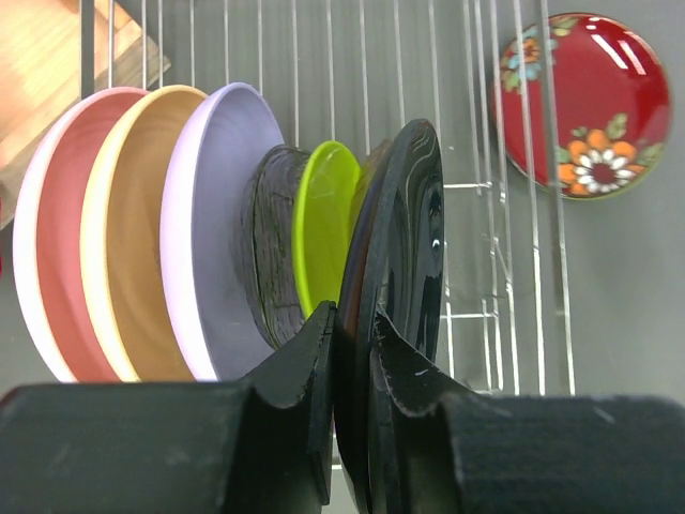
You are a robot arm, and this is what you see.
What depth would a depth sensor at the camera report for pixel [170, 269]? [metres] 0.172 meters or so.
Checking: how far is pixel [87, 373] from my camera right now? [metres] The depth is 0.192 meters.
If I'm looking through this camera, how far away is pixel [411, 59]? [metres] Depth: 0.382 meters.
I need to know which of pixel [131, 30] and pixel [123, 317] is farther from the camera. I'd go with pixel [131, 30].
